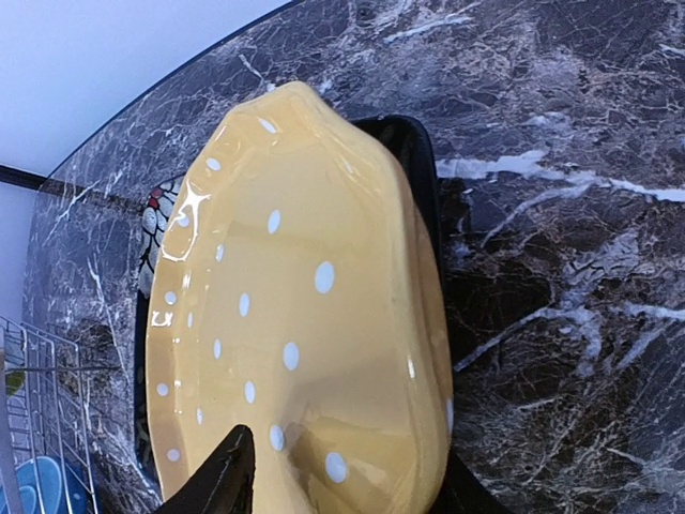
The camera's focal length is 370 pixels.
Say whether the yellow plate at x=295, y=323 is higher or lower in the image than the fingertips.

higher

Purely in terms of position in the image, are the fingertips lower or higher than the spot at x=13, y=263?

lower

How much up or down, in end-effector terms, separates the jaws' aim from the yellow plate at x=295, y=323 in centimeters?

up by 1.5 cm

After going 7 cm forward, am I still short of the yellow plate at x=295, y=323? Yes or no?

no

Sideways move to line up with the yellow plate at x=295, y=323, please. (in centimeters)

left by 1.3 cm

